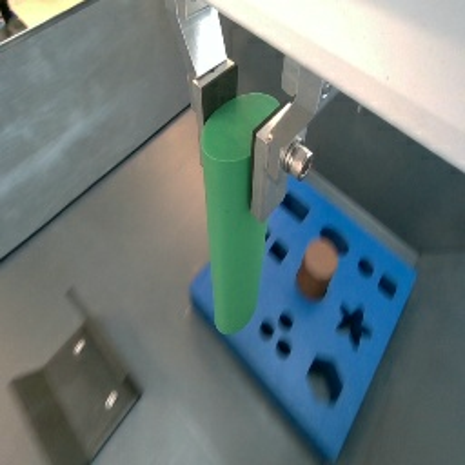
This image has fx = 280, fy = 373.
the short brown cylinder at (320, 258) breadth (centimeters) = 3.7
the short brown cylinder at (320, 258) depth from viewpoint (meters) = 0.348
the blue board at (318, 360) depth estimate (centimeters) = 35.7
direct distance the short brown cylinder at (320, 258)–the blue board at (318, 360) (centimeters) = 9.8
